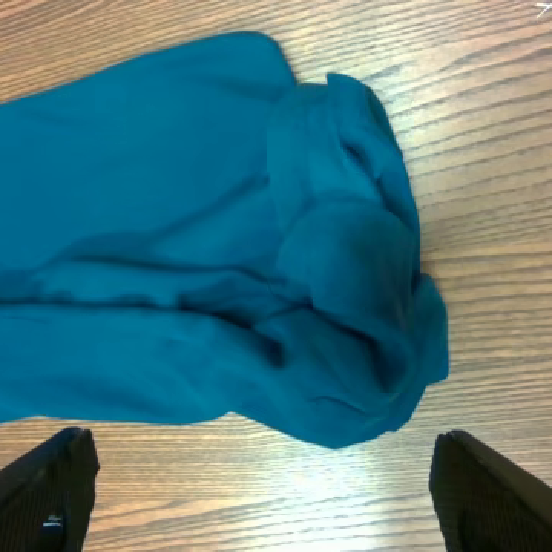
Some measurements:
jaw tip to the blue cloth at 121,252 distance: 11 in
